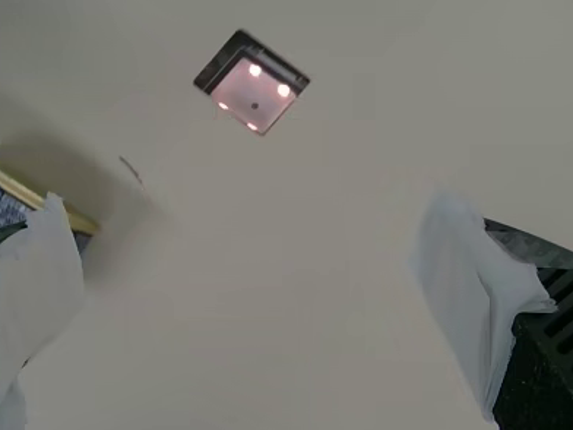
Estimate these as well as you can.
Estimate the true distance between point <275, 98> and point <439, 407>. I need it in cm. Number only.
21.9
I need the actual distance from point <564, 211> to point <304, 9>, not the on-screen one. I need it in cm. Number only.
21.6
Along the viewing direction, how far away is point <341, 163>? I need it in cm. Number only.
37.1
